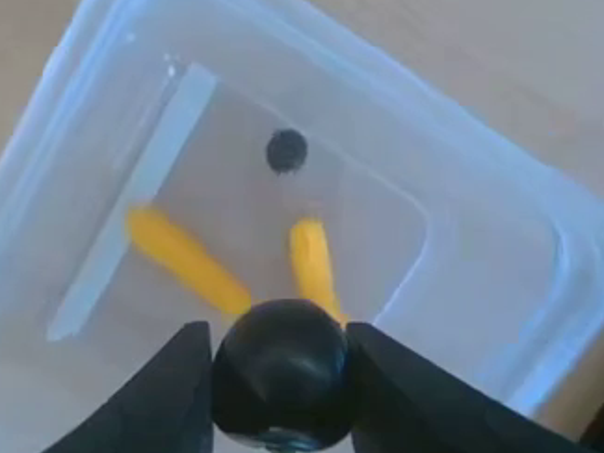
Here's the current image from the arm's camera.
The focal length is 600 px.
Along the camera's viewing axis, the dark round berry at (x=281, y=374) is 9cm out.
Comparing point (x=138, y=439) and the container at (x=556, y=299), the smaller distance from the camera belongs to point (x=138, y=439).
In this image, the depth of point (x=51, y=240) is roughly 22cm.
The estimated depth of point (x=77, y=169) from the camera is 22cm.
Point (x=495, y=119) sits deeper in the scene than point (x=201, y=329), by 14cm.
distance from point (x=201, y=329) to the container at (x=556, y=299) is roughly 20cm
